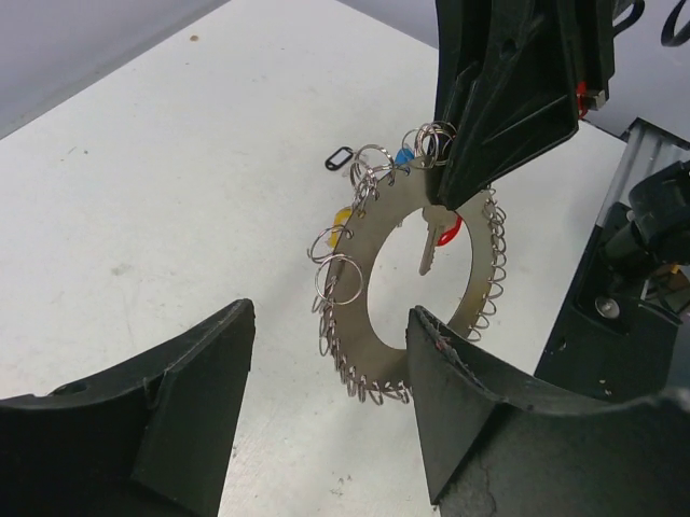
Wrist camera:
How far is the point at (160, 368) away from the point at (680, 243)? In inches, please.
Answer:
20.6 inches
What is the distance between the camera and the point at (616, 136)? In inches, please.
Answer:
28.8 inches
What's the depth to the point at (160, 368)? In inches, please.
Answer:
3.4 inches
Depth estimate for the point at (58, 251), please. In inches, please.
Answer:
18.4 inches
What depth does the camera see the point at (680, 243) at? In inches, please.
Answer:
17.1 inches
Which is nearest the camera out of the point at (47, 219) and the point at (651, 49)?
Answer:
the point at (47, 219)
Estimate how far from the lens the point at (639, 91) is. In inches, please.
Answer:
26.1 inches
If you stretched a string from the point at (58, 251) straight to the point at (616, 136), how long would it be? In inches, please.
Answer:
33.9 inches
